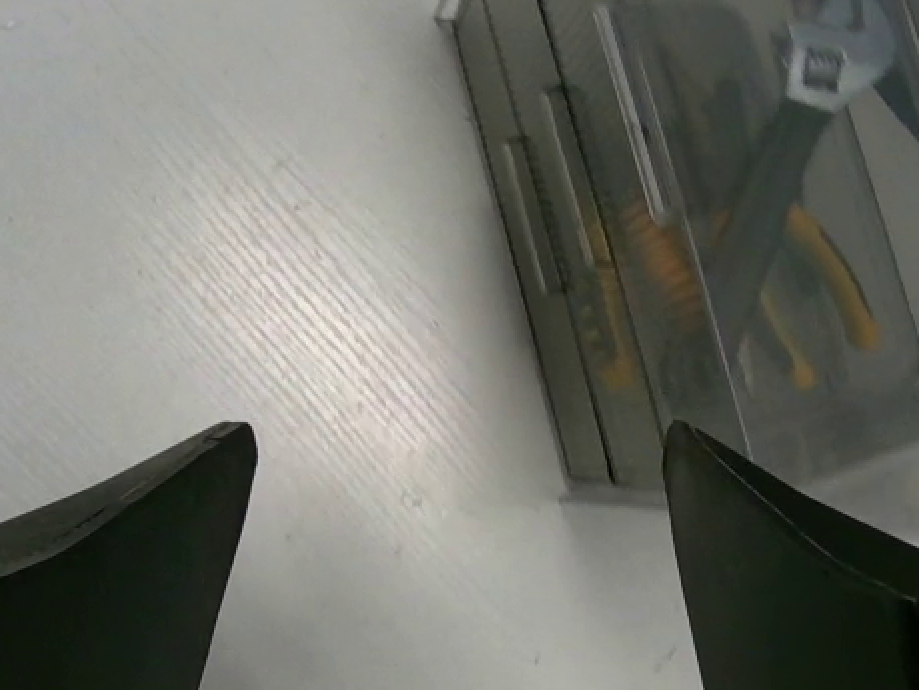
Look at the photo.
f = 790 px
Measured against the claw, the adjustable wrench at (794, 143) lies right.
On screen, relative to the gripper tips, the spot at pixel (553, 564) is lower.
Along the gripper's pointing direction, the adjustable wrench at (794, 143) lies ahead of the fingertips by 16.9 centimetres.
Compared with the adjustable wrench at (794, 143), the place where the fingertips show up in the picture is lower.
